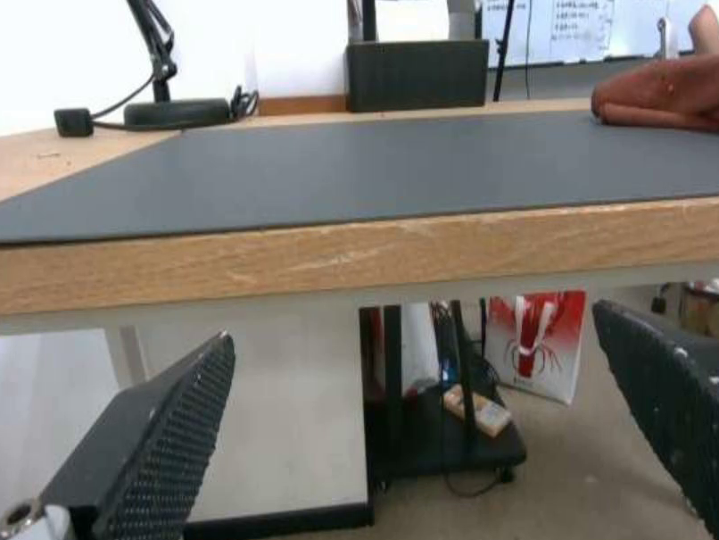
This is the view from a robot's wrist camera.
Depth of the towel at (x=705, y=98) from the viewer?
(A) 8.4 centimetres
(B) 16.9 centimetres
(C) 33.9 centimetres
(C)
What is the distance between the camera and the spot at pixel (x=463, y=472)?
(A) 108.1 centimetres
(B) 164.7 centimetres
(A)
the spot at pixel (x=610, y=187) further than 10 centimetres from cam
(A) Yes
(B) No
(A)
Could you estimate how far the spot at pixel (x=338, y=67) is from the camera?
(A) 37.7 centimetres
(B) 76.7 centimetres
(B)
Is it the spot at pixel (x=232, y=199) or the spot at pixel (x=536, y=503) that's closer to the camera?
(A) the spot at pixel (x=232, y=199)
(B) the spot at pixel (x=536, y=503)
(A)
